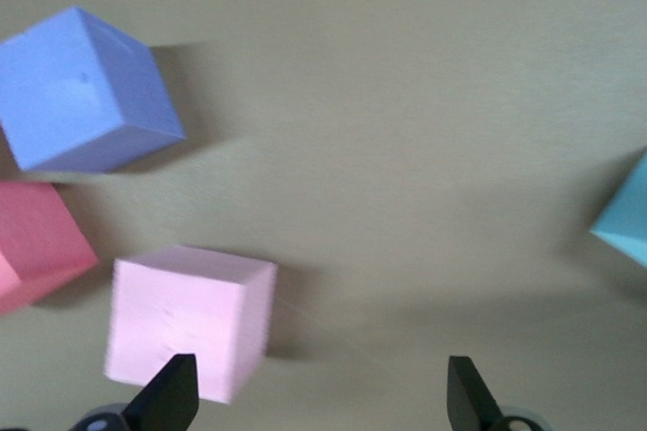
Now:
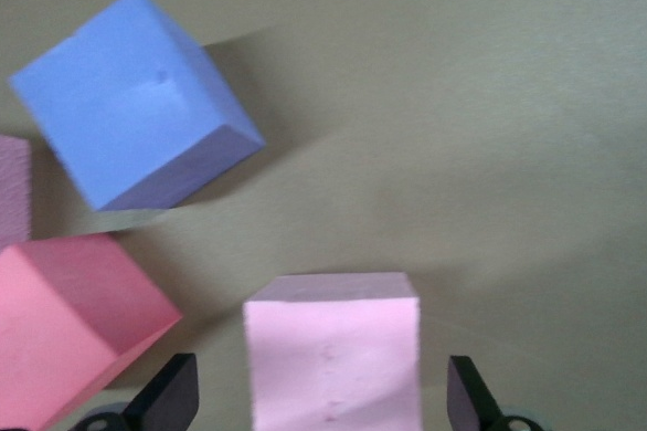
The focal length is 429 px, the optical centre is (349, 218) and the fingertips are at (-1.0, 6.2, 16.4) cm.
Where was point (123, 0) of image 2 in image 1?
[65, 13]
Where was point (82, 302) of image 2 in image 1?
[5, 236]
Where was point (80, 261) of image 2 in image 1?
[15, 203]
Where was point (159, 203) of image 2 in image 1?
[90, 169]
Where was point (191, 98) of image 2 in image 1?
[103, 100]
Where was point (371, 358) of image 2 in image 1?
[201, 321]
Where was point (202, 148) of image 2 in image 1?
[109, 138]
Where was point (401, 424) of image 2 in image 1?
[212, 375]
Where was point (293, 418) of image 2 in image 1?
[136, 352]
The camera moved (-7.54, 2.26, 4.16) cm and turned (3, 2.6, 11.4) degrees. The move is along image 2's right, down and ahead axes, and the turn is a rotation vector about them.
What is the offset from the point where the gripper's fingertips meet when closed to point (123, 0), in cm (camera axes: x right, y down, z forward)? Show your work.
Same point in image 1: (65, 13)
Lens distortion: small
Corrected for the turn = (65, 13) rotated by (-3, -2.6, -11.4) degrees = (9, 96)
Parallax in x = 9 - 123 = -114 px
Pixels from centre = 9 - 349 = -340 px
Depth = (focal length * move right - pixels from centre * move ahead) / parallax = (429 * (-7.54) - (-340) * 4.16) / (-114) = (-3234.66 - (-1414.4)) / (-114) = -1820.26 / (-114) = 16.0 cm
Right of the camera = (x - centre x) * depth / focal length = (123 - 349) * 16.0 / 429 = -8.4 cm
Down from the camera = (y - centre y) * depth / focal length = (0 - 218) * 16.0 / 429 = -8.1 cm
Offset = (right, down, depth) - fingertips = (-8.4, -8.1, 16.0) - (-1.0, 6.2, 16.4) = (-7.4, -14.3, -0.4) cm
Is that point where the fingertips would close? no
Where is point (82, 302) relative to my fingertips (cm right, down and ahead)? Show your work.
Same point in image 1: (5, 236)
Lens distortion: small
Corrected for the turn = (5, 236) rotated by (-3, -2.6, -11.4) degrees = (-18, 332)
Parallax in x = -18 - 82 = -100 px
Pixels from centre = -18 - 349 = -367 px
Depth = (focal length * move right - pixels from centre * move ahead) / parallax = (429 * (-7.54) - (-367) * 4.16) / (-100) = (-3234.66 - (-1526.72)) / (-100) = -1707.94 / (-100) = 17.1 cm
Right of the camera = (x - centre x) * depth / focal length = (82 - 349) * 17.1 / 429 = -10.6 cm
Down from the camera = (y - centre y) * depth / focal length = (302 - 218) * 17.1 / 429 = 3.3 cm
Offset = (right, down, depth) - fingertips = (-10.6, 3.3, 17.1) - (-1.0, 6.2, 16.4) = (-9.6, -2.9, 0.7) cm
Is that point where the fingertips would close? no
